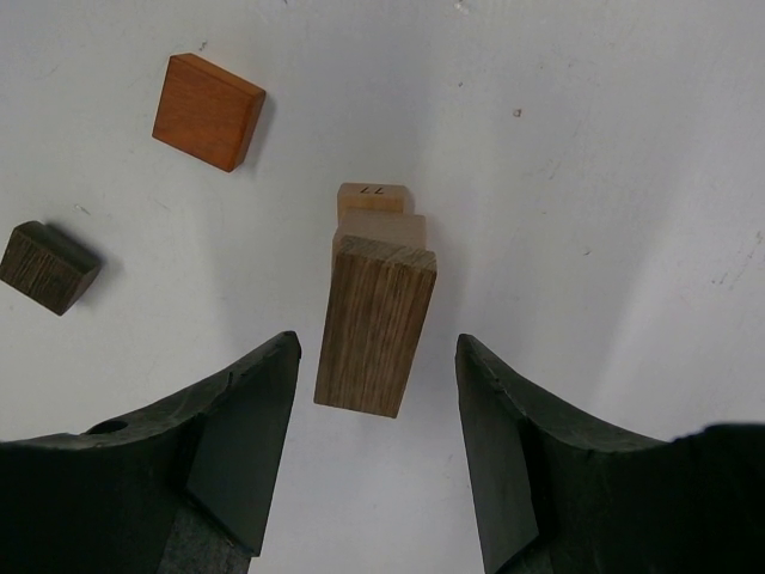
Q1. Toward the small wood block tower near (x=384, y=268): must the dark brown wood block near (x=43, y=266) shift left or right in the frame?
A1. Right

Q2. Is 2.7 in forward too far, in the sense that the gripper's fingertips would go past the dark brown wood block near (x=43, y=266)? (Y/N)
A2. Y

